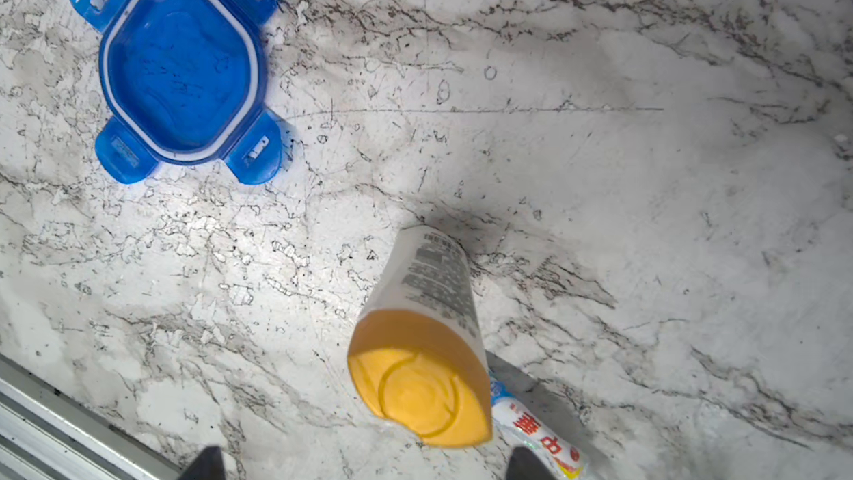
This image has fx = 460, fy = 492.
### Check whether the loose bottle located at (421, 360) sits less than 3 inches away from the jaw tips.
yes

